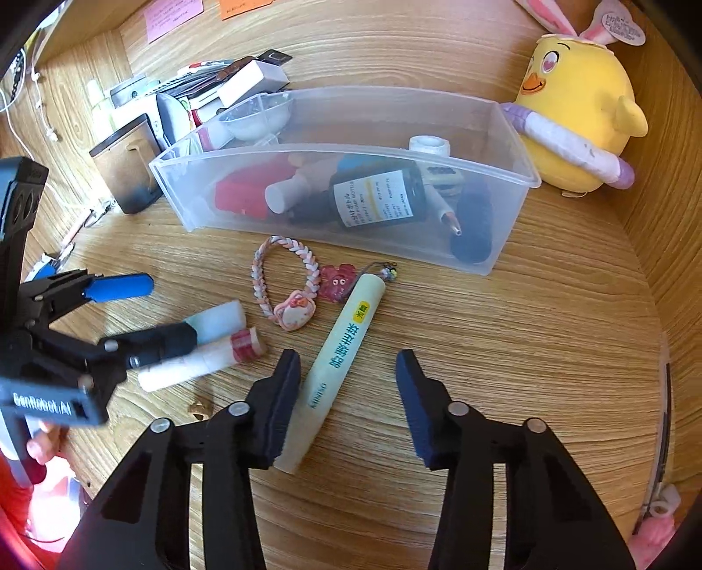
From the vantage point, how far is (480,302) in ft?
0.469

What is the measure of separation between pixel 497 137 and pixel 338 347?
0.663 ft

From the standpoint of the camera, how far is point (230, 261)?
0.186 metres

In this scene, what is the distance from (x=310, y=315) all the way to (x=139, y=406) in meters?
0.128

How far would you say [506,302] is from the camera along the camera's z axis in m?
0.140

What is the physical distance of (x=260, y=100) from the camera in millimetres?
241

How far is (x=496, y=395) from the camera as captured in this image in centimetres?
11.0

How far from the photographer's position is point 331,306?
15.3 centimetres

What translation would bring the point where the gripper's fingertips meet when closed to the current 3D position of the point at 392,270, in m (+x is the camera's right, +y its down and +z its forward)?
(0.026, -0.049, 0.030)

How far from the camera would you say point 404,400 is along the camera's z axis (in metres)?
0.099

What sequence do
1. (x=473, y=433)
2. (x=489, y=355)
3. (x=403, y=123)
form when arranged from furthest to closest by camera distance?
(x=403, y=123), (x=489, y=355), (x=473, y=433)

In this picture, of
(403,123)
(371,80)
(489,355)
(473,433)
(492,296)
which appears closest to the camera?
(473,433)

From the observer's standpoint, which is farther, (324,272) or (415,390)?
(324,272)

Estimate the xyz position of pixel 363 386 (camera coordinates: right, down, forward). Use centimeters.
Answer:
(0.9, 4.6, 12.3)

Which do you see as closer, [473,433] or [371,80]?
[473,433]

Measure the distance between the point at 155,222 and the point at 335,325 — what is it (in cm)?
25.5

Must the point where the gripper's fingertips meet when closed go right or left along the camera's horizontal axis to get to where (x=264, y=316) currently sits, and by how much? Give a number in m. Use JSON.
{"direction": "left", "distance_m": 0.049}

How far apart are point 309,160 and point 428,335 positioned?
109 millimetres

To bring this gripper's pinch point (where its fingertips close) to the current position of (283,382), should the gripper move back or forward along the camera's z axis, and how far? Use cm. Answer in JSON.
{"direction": "back", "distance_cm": 3.9}

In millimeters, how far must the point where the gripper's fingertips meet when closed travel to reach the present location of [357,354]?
8

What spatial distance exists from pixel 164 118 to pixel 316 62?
0.707ft

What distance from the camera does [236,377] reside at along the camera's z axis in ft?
0.433

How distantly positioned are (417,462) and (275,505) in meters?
0.067

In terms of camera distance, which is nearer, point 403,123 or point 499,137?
point 499,137

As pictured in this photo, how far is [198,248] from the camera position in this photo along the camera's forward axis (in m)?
0.201

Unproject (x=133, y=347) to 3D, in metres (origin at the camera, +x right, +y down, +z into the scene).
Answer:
(-0.095, 0.025, 0.092)

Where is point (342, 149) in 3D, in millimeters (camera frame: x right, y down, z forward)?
(-1, -67, 115)
